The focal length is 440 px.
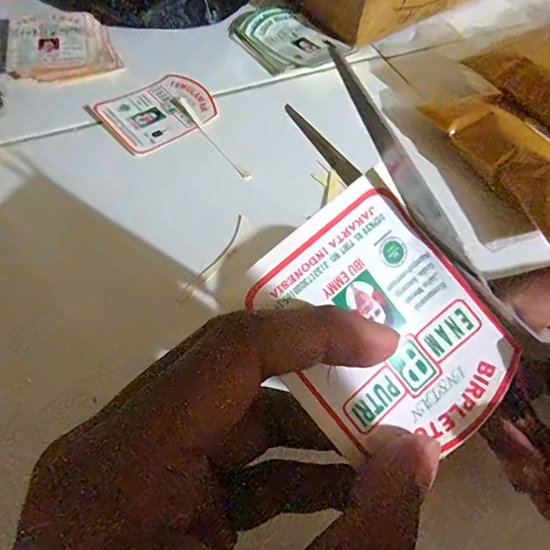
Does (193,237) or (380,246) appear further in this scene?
(193,237)

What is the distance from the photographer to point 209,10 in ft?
1.111

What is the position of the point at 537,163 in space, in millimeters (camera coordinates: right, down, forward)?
(152, -64, 251)

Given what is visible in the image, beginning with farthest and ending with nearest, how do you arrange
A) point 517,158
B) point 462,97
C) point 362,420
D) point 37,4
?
point 37,4
point 462,97
point 517,158
point 362,420

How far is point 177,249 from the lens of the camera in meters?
0.316

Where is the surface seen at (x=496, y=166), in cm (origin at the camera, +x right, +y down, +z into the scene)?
(13.6, -6.7, 26.7)

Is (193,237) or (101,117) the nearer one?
(101,117)

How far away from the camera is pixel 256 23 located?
0.345 m

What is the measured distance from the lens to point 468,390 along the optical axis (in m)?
0.126

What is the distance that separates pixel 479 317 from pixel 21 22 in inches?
14.27

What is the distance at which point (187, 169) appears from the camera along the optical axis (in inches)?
12.72

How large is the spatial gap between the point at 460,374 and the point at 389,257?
4.0 cm

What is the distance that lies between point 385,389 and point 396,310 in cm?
2.3

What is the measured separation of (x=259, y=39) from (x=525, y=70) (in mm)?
188

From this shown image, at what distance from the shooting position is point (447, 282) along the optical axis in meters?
0.128

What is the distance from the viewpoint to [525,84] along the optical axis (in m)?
0.271

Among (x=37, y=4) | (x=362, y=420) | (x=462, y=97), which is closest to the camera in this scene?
(x=362, y=420)

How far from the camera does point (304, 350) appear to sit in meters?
0.112

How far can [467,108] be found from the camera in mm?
284

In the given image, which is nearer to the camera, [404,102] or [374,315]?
[374,315]

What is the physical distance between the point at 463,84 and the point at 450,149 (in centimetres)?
4.9

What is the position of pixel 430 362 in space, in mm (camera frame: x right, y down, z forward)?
(45, 25, 126)
